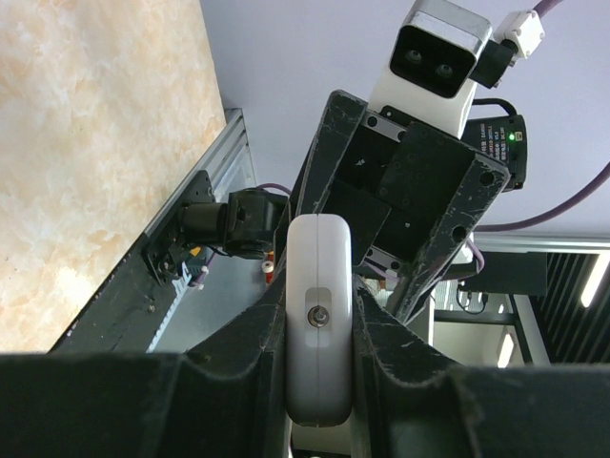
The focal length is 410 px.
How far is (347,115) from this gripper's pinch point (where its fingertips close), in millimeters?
113

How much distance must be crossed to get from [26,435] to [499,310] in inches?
228.96

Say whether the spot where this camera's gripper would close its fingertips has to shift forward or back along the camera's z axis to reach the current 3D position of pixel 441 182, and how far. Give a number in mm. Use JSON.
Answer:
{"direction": "forward", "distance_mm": 85}

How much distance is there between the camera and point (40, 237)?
1.160 feet

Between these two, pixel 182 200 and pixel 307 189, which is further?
pixel 182 200

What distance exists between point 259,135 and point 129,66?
0.360m

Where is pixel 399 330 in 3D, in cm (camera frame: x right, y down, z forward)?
(2.2, 2.4, 9.5)

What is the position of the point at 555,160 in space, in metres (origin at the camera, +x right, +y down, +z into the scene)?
(0.471, -0.128, 0.754)

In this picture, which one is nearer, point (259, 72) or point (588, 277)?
point (259, 72)

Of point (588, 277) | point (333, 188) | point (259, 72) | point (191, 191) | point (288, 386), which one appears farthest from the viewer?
point (588, 277)

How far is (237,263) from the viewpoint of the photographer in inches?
32.09

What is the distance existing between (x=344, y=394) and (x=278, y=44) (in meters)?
0.700

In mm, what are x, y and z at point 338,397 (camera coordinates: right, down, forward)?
(8, 38, 94)

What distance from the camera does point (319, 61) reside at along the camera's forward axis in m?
0.703

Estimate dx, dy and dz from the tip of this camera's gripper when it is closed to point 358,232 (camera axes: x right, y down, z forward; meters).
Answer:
(0.028, -0.017, 0.104)

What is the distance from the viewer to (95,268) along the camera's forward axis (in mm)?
421

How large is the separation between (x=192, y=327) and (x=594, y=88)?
2.480ft

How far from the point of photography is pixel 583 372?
0.111ft

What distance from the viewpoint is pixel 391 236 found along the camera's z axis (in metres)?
0.256

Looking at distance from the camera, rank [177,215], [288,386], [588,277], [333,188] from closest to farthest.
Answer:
[288,386] < [333,188] < [177,215] < [588,277]

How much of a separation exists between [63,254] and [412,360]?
1.266 ft

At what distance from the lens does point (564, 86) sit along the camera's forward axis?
669mm

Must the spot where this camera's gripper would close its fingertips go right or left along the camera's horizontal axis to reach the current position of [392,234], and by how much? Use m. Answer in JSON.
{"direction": "right", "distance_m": 0.050}

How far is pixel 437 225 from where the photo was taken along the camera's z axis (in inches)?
8.90

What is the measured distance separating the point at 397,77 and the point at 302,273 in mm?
172

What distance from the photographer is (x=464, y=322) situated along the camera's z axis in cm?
517.0

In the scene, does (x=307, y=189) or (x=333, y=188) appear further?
(x=333, y=188)
